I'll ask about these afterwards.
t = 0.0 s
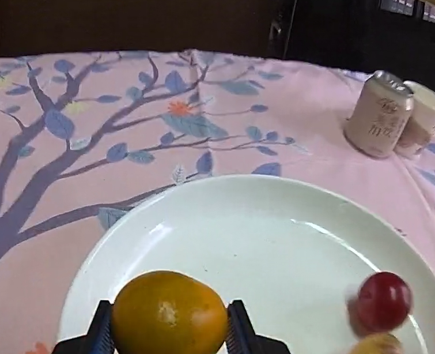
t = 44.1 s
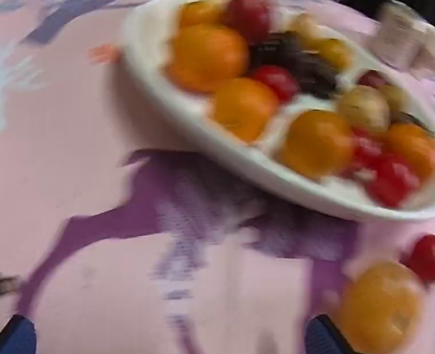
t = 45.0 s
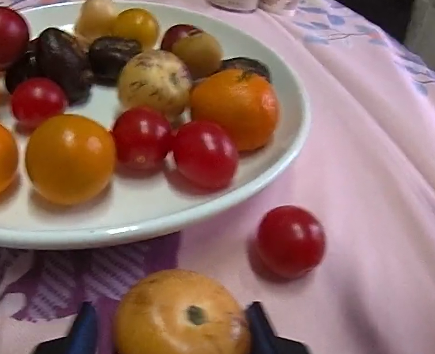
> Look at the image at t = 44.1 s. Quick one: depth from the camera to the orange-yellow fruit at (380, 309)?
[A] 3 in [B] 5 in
B
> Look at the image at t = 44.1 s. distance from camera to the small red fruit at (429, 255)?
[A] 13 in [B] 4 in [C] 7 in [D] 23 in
C
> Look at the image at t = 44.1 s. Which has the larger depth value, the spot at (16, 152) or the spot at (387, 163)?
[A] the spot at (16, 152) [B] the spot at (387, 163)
B
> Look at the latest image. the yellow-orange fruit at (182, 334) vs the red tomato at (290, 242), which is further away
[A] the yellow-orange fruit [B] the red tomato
B
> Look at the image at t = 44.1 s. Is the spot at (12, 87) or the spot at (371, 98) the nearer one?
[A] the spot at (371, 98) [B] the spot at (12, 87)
B
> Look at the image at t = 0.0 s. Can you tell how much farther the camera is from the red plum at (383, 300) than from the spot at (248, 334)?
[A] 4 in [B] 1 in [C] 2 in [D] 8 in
A
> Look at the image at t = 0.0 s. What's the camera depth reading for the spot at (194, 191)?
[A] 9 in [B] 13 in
A
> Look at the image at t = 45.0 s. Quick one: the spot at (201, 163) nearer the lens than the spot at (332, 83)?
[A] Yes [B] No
A
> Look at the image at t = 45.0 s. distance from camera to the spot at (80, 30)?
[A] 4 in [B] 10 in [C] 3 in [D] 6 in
B
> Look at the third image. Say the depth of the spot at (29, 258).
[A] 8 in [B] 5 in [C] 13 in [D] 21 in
B
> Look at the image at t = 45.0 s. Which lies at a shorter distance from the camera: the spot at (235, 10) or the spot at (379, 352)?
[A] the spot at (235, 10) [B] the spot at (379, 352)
B
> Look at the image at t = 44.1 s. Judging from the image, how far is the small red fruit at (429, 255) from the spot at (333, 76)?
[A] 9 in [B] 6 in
B
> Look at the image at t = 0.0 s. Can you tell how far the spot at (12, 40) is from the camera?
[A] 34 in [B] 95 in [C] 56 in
A
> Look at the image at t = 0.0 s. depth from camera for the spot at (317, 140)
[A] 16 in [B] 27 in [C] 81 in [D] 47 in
A
